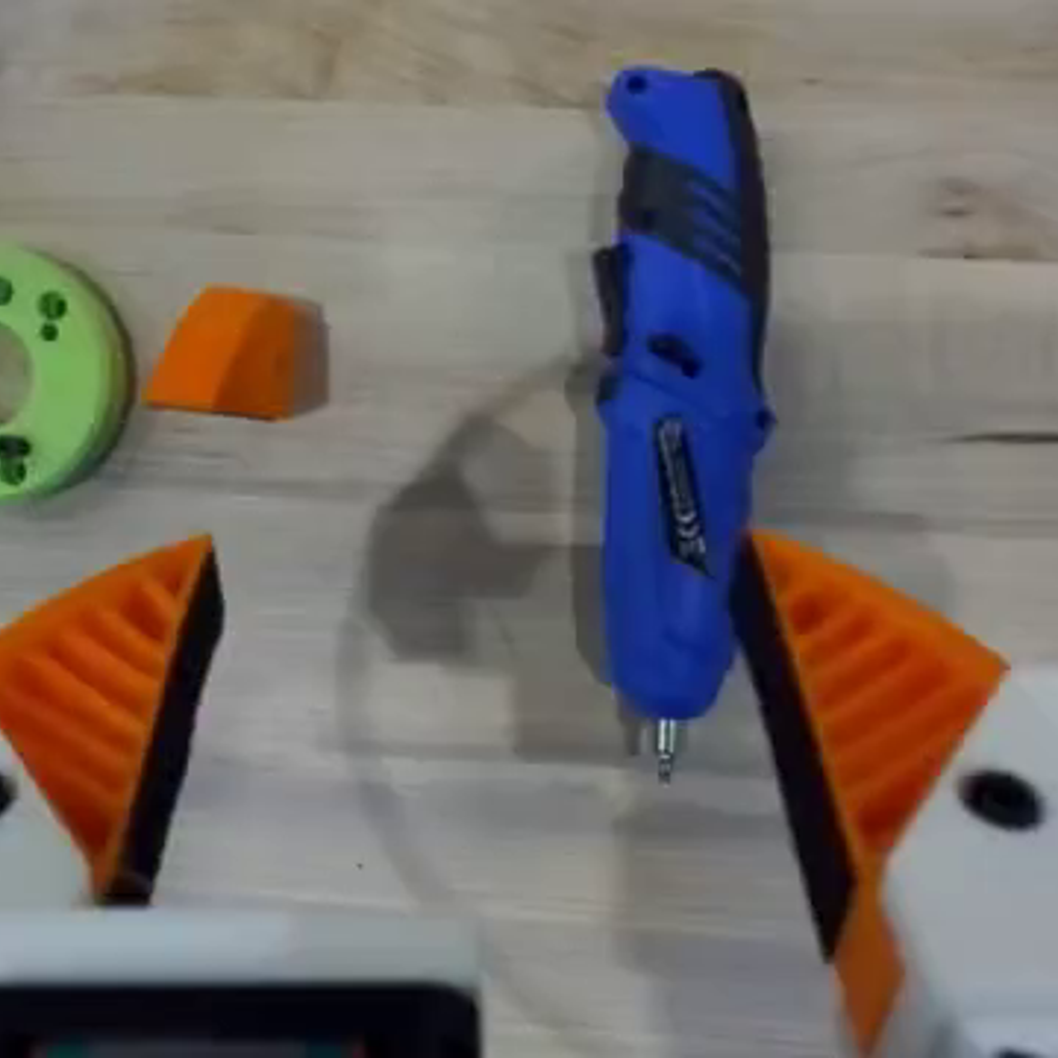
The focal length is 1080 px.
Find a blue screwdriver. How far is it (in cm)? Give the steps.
Location: (686, 280)
Endpoints: (678, 74), (689, 720)
Size in pixels = √((689 - 678)² + (720 - 74)²) = 646 px
True size ≈ 20.0 cm
Depth = focal length × true size / size in pixels = 1080 × 20.0 / 646 = 33.4 cm
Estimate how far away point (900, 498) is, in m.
0.366
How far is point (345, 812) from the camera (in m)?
0.387
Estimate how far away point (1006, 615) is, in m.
0.366
